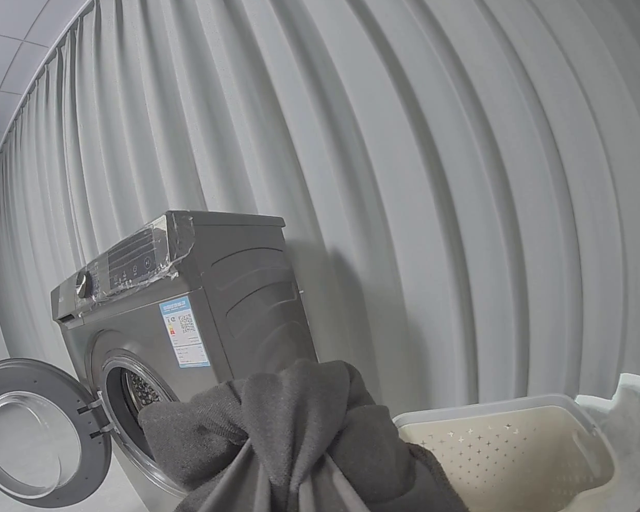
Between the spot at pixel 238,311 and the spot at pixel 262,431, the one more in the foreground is the spot at pixel 262,431.
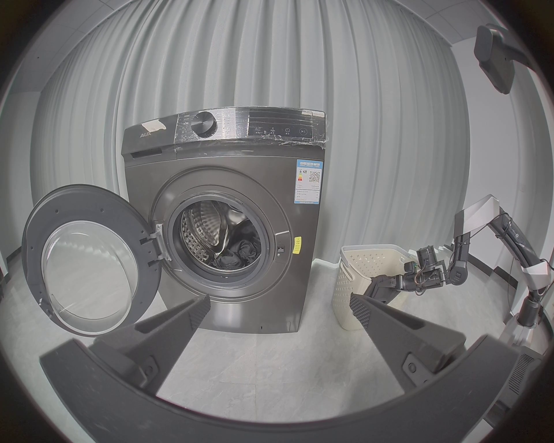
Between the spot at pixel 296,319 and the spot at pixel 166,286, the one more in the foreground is the spot at pixel 166,286.
